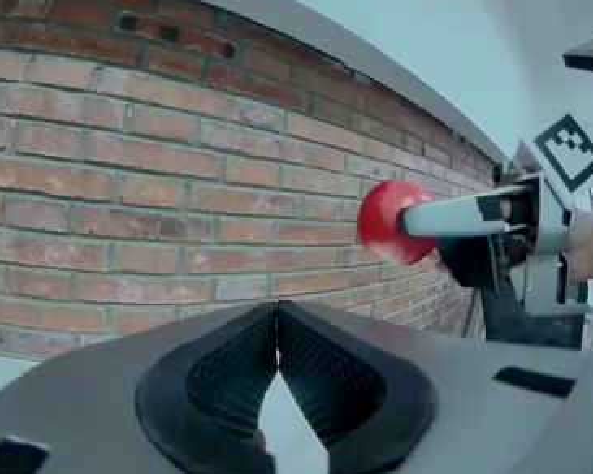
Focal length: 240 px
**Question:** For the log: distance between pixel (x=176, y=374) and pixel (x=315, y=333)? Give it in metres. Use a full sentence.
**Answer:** A straight line from pixel (x=176, y=374) to pixel (x=315, y=333) would be 0.05 m long.

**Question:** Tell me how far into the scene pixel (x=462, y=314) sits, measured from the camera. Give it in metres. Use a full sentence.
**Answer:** The estimated depth of pixel (x=462, y=314) from the camera is 1.29 m.

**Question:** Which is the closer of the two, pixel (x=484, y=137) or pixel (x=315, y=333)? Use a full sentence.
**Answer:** Between pixel (x=484, y=137) and pixel (x=315, y=333), the one that comes first in depth is pixel (x=315, y=333).

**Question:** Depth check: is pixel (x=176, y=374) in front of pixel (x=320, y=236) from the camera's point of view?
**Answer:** yes

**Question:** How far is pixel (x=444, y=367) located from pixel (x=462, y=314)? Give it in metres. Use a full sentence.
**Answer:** The distance separating pixel (x=444, y=367) and pixel (x=462, y=314) is roughly 1.57 m.

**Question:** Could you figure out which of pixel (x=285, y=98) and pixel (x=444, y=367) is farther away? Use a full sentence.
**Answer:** For pixel (x=285, y=98) versus pixel (x=444, y=367), the deeper object is pixel (x=285, y=98).

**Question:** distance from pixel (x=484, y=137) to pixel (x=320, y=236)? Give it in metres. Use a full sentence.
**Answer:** The vector from pixel (x=484, y=137) to pixel (x=320, y=236) has a length of 0.85 m.

